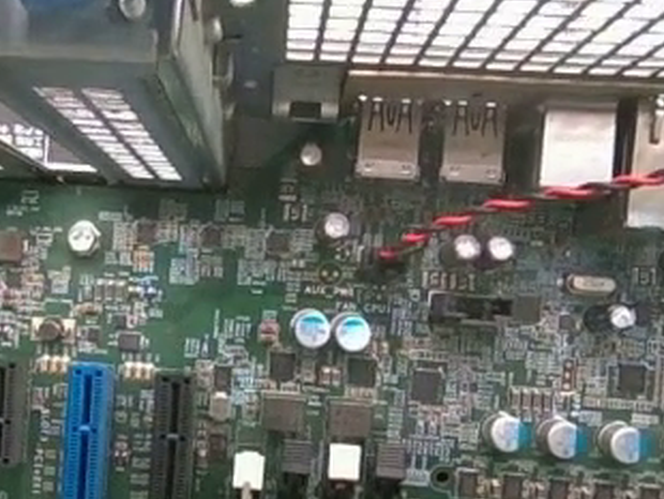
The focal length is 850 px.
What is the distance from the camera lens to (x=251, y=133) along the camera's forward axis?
0.20 metres

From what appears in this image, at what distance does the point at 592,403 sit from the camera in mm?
204

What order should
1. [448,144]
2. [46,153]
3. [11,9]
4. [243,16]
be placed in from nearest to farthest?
[11,9] < [243,16] < [46,153] < [448,144]

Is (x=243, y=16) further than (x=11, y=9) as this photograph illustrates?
Yes

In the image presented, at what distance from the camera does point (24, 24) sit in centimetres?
9.0

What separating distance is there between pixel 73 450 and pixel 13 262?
0.156ft

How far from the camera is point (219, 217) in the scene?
0.20m

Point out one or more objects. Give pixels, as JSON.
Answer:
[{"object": "red-and-black wire", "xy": [626, 183]}]

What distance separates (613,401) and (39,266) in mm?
138

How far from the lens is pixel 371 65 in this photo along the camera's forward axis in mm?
167

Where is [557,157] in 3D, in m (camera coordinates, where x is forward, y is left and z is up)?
(0.178, -0.044, 0.018)

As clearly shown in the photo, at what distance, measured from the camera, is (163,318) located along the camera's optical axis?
198 millimetres

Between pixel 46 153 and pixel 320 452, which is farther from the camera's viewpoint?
pixel 320 452

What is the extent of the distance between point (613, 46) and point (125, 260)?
4.41 inches

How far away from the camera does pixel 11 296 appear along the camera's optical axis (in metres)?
0.20

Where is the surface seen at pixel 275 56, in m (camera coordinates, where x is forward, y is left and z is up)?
(0.160, 0.011, 0.036)

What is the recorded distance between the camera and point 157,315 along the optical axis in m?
0.20

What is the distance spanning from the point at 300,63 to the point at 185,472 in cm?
9.3
